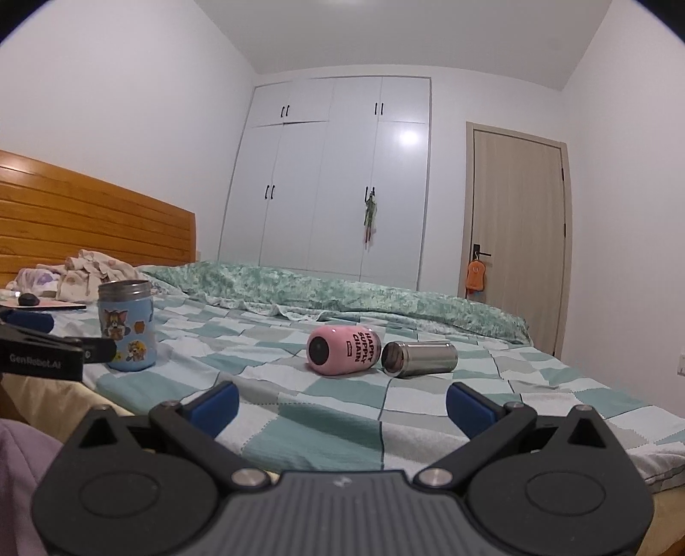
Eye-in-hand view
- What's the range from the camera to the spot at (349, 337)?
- 504mm
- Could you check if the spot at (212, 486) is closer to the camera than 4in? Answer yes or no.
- Yes
